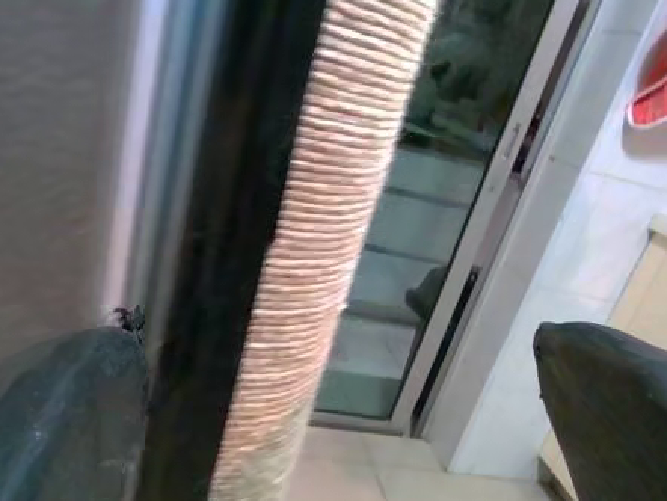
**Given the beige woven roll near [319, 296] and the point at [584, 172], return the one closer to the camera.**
beige woven roll near [319, 296]

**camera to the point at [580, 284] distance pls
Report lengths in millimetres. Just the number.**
1238

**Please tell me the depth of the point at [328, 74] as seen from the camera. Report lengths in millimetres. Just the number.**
88

